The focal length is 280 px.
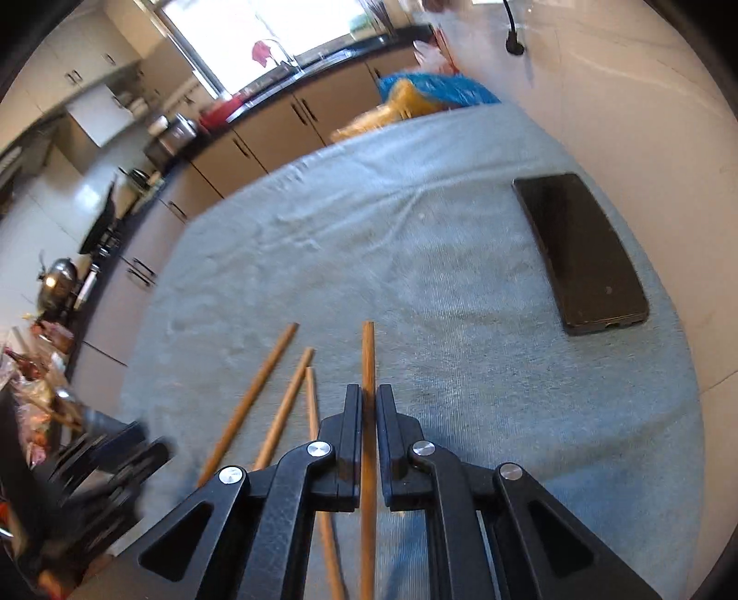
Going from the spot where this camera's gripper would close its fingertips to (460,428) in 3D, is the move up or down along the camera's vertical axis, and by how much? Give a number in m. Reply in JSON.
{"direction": "down", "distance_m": 0.032}

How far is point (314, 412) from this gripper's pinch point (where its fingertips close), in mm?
90

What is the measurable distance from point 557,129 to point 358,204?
0.410 meters

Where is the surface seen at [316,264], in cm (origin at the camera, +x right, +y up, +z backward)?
(-4.9, 5.5, -28.5)

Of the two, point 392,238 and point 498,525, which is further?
point 392,238

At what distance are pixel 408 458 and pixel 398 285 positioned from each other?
171 mm

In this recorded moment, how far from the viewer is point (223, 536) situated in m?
0.042

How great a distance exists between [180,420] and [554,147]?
1.798ft

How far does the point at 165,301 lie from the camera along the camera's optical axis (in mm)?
411

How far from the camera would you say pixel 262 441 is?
0.208m

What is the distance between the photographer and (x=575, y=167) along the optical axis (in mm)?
216

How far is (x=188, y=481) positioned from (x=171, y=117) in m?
2.295

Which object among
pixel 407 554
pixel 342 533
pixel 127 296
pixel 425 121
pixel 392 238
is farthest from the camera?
pixel 127 296

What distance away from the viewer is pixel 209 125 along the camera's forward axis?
122.8 centimetres

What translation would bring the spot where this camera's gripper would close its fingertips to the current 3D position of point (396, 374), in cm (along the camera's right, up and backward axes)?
(2.2, -0.2, -6.7)

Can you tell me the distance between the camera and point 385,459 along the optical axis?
0.076m

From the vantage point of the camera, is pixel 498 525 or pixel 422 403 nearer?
pixel 498 525

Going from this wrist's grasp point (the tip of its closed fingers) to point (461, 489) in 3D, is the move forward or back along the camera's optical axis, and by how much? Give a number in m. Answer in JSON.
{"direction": "back", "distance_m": 0.069}

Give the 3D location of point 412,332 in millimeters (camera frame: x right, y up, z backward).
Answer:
(36, -10, -207)

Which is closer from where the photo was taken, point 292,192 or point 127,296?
point 292,192

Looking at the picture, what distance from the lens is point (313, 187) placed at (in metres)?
0.373

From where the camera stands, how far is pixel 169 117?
128.5 cm

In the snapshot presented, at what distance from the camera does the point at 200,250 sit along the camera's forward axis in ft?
1.435

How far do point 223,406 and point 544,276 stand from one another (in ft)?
0.999

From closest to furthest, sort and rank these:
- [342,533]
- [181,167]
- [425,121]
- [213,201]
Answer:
[342,533] < [425,121] < [181,167] < [213,201]

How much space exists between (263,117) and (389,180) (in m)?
1.239

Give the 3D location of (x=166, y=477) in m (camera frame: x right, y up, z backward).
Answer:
(-0.227, -0.182, -0.228)
